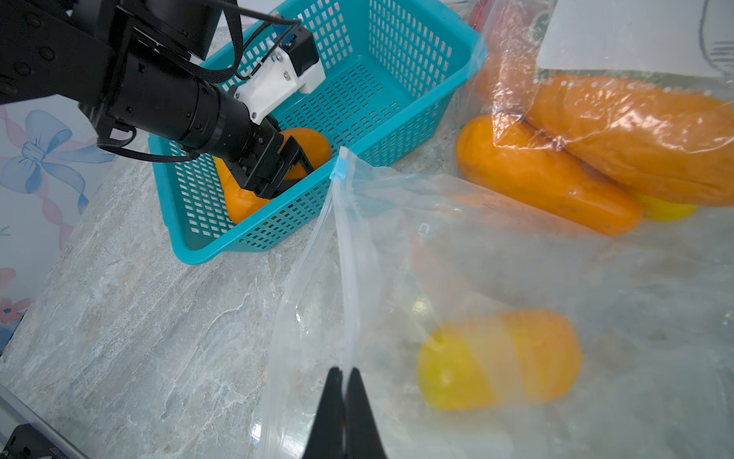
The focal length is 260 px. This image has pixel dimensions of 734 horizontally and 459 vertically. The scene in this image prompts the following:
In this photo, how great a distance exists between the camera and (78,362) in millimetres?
349

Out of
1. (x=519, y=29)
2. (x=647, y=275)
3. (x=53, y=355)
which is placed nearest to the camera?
(x=519, y=29)

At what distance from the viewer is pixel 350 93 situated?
412 mm

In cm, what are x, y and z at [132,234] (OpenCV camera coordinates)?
(-39.3, 0.8, 41.3)

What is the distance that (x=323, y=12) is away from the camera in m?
0.367

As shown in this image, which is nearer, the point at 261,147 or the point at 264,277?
the point at 261,147

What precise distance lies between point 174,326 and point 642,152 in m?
0.504

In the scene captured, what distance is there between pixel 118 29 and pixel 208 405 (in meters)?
0.341

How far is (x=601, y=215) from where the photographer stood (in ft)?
0.758

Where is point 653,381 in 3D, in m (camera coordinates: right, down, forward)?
(0.236, 0.117, 0.236)

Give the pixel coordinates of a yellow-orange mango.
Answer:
(500,359)

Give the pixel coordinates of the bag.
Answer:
(477,247)

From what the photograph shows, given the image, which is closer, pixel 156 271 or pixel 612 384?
pixel 612 384

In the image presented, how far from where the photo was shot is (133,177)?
461 millimetres

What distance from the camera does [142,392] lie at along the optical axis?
1.035 feet

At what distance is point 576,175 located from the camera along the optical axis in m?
0.231

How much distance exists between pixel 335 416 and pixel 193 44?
23.4 cm

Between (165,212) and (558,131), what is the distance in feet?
1.243

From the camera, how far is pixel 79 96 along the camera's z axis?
0.142 metres
